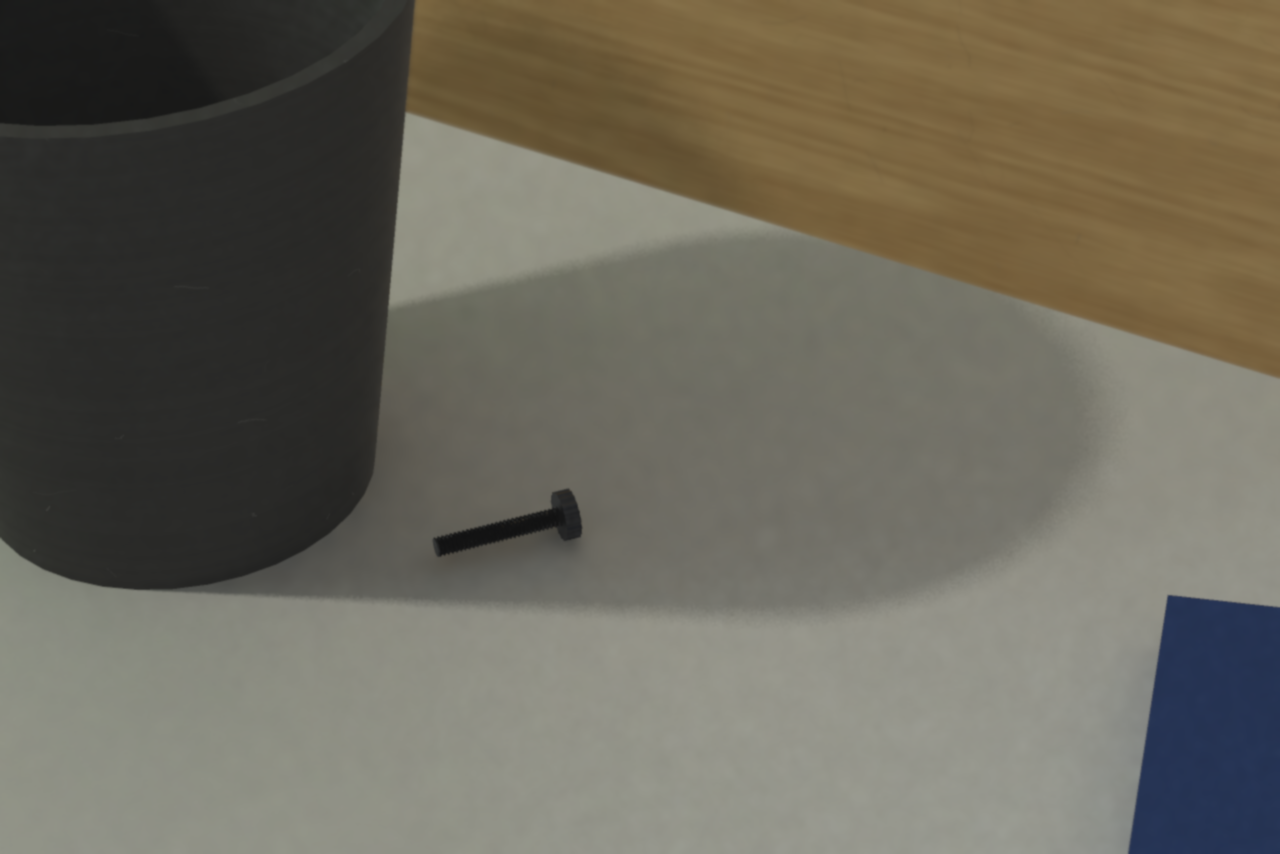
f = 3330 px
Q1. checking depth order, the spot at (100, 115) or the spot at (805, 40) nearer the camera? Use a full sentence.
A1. Comparing the spot at (100, 115) with the spot at (805, 40), the nearer to the camera is the spot at (100, 115).

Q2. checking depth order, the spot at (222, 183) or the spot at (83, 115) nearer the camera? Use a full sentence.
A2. Comparing the spot at (222, 183) with the spot at (83, 115), the nearer to the camera is the spot at (222, 183).

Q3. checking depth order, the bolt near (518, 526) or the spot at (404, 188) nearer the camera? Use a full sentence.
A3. Comparing the bolt near (518, 526) with the spot at (404, 188), the nearer to the camera is the bolt near (518, 526).

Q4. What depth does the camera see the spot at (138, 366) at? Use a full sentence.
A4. In camera coordinates, the spot at (138, 366) has a depth of 435 mm.

